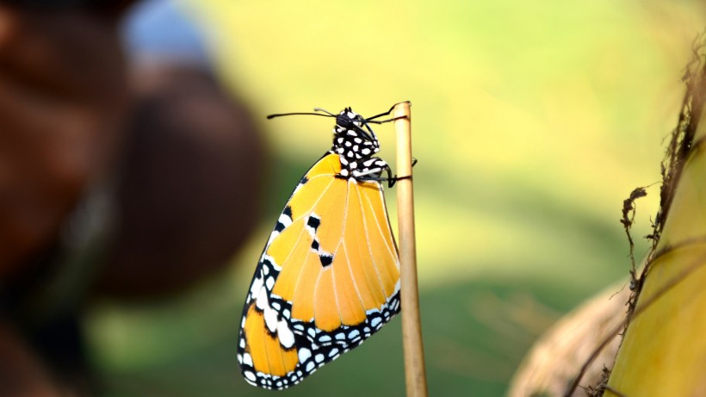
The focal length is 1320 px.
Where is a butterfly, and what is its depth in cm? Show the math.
Location: (323, 263)
Edges: (279, 387), (382, 113)
Apparent size = sqrt((382 - 279)^2 + (387 - 113)^2) = 293 px
Real size ≈ 5.0 cm
Distance = focal length * real size / apparent size = 1320 * 5.0 / 293 = 22.5 cm
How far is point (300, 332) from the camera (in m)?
0.23
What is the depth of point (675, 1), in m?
0.21
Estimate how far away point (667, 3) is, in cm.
20.7
